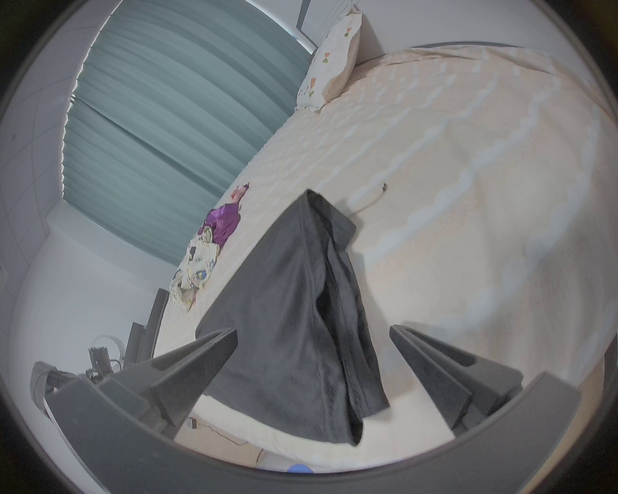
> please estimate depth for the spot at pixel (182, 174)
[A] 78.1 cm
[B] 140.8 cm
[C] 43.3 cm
B
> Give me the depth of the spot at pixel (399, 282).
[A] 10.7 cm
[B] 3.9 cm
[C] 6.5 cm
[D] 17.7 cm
A
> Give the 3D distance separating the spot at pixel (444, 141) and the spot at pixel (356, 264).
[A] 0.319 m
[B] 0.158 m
B
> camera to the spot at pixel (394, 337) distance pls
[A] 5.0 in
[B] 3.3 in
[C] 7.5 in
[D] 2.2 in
B
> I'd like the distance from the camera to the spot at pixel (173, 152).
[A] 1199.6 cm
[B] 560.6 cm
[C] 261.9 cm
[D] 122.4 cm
D
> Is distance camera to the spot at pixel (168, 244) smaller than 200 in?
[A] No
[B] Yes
B
